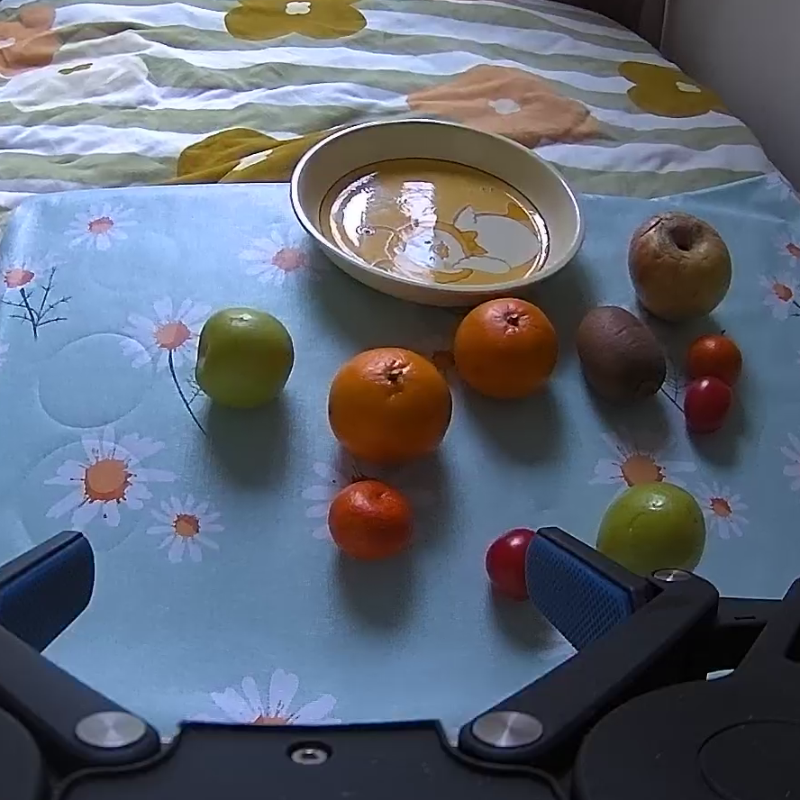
Checking: how far is the cream bowl @ [372, 143] from my camera right now? Tell me briefly. Its depth is about 49.3 centimeters.
What does the orange @ [387, 395] measure across? Tell me briefly. It measures about 5.9 centimeters.
What's the actual width across the green fruit @ [247, 350]? Tell me briefly. It's about 5.0 centimeters across.
Could you figure out which of the orange @ [387, 395] and the light blue daisy cloth @ [72, 412] is farther away? Tell me briefly. The light blue daisy cloth sits farther back.
